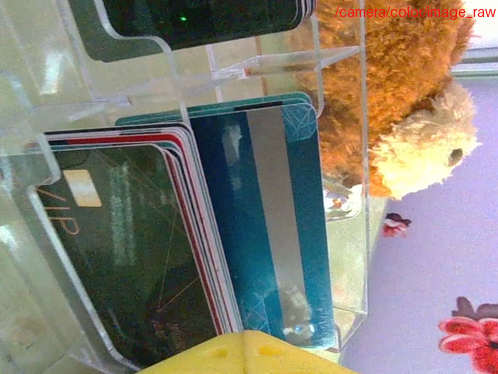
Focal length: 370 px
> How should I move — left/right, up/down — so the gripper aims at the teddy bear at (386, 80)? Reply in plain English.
Needs 78mm right and 50mm up to point at the teddy bear at (386, 80).
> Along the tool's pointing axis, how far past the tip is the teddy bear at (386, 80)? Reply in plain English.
137mm ahead.
